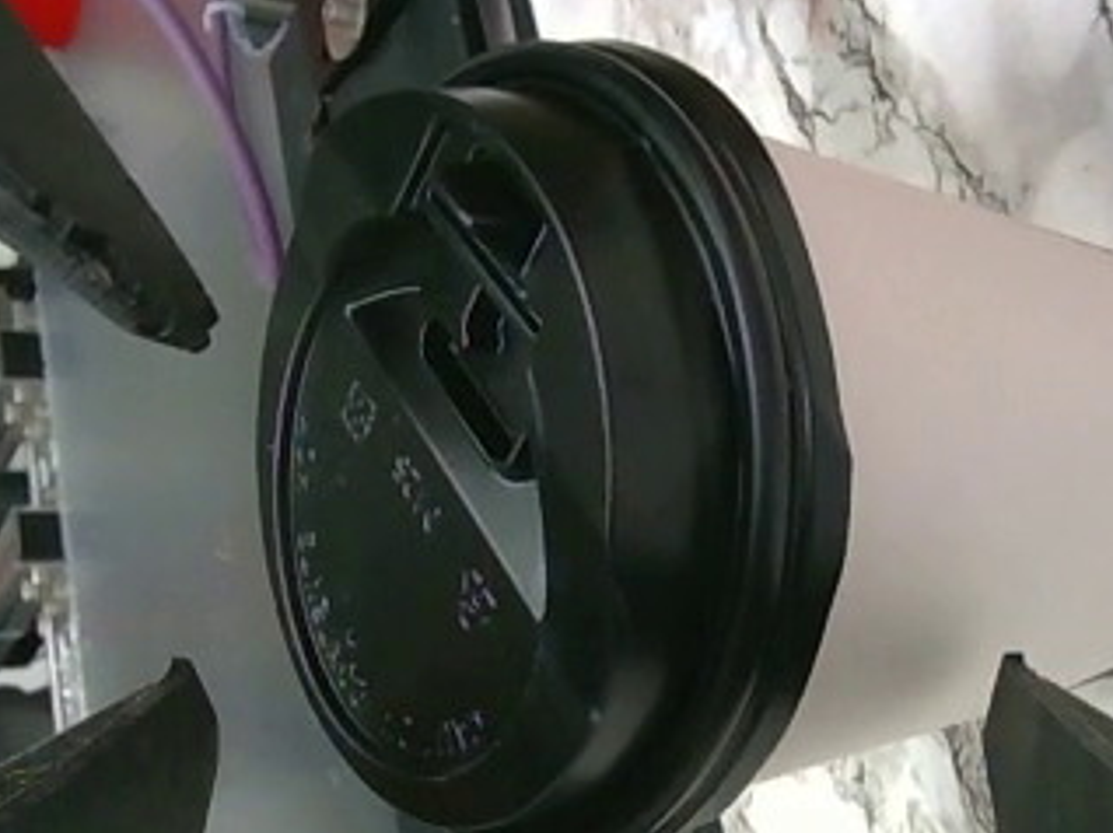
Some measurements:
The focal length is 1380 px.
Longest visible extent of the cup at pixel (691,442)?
About 0.115 meters.
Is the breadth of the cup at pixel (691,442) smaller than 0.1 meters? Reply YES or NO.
YES.
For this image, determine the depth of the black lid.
About 0.124 meters.
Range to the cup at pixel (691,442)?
About 0.120 meters.
